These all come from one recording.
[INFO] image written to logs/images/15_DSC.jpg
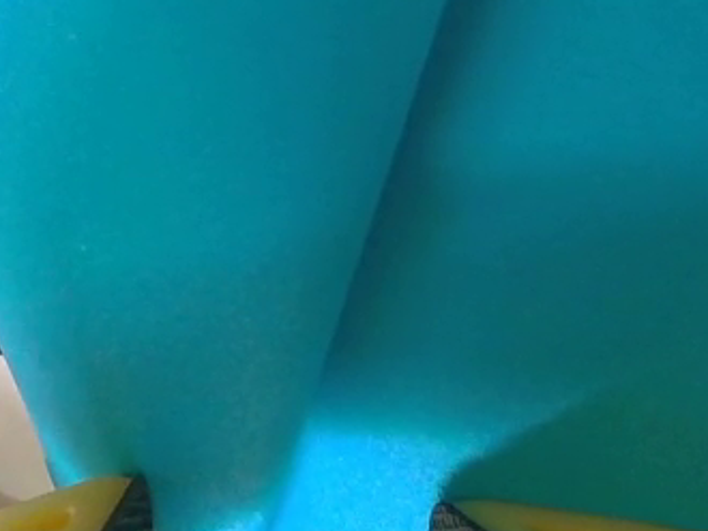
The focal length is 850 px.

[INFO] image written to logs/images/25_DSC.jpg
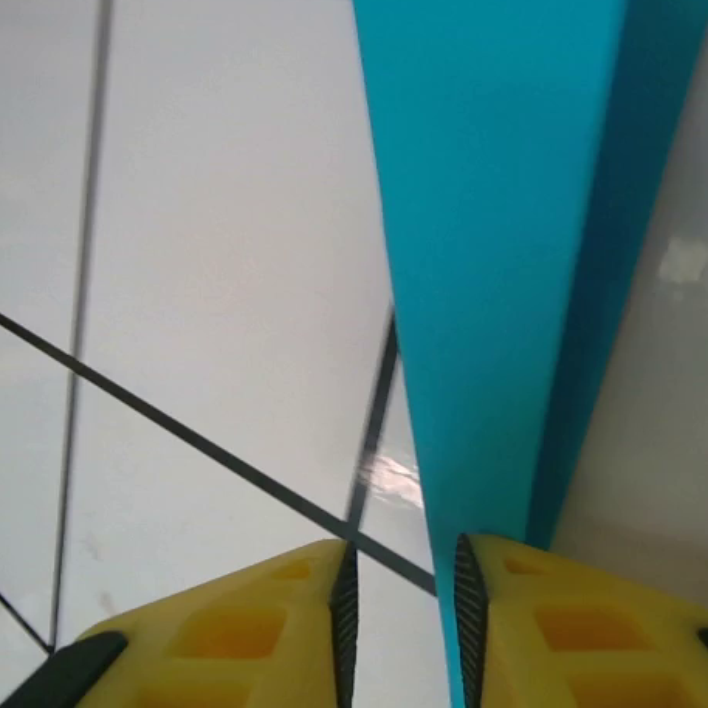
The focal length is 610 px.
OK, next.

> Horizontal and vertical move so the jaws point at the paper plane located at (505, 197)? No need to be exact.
right by 13 millimeters; up by 53 millimeters
